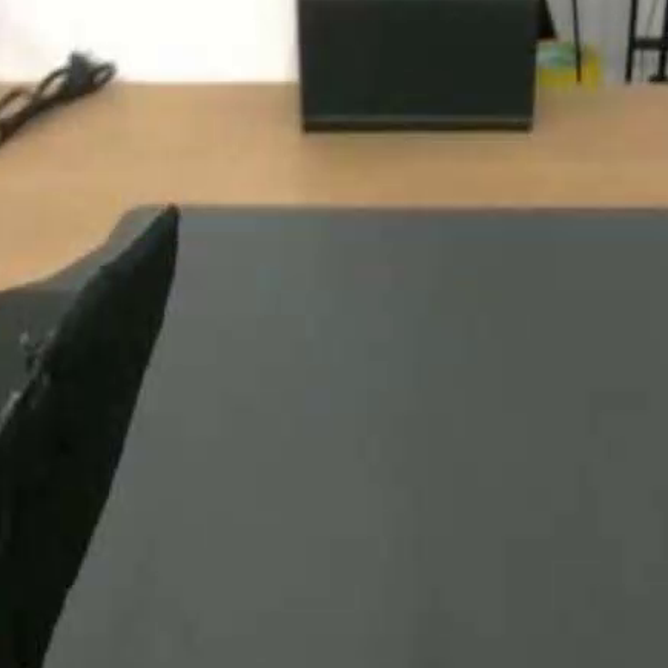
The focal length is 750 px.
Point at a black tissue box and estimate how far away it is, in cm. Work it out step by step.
Location: (401, 51)
Endpoints: (300, 42), (535, 42)
Size in the image = 535 - 300 = 235 px
Actual size ≈ 19.2 cm
Depth = focal length * actual size / size in the image = 750 * 19.2 / 235 = 61.3 cm
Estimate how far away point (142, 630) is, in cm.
27.5
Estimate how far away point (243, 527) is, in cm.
31.1
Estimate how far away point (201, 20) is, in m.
0.731
